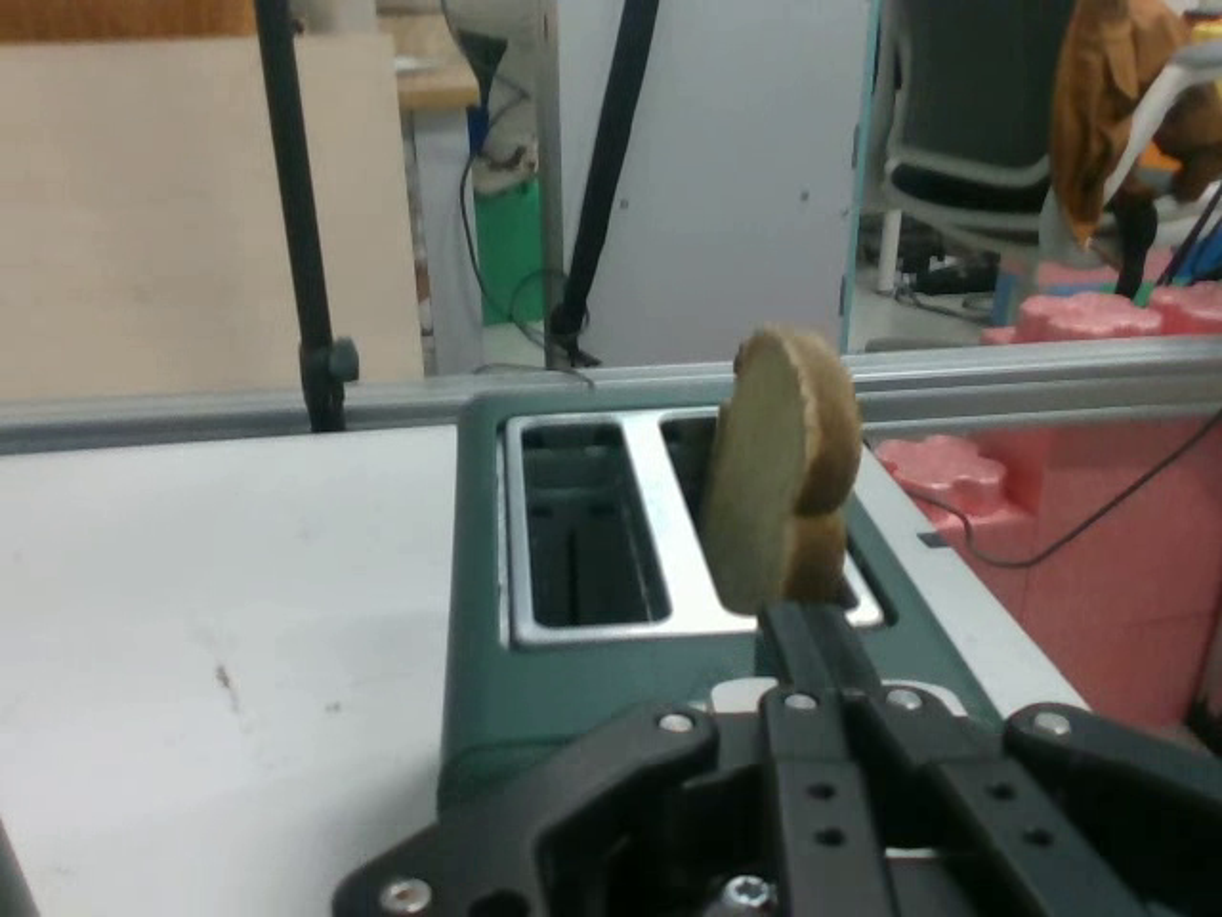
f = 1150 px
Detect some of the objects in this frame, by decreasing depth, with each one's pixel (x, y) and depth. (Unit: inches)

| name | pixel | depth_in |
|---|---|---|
| black office chair | [961, 119] | 67.8 |
| brown jacket | [1112, 52] | 58.4 |
| wooden desk | [434, 104] | 40.8 |
| wooden desk | [144, 243] | 38.1 |
| green toaster | [583, 595] | 16.7 |
| bread slice | [785, 459] | 12.1 |

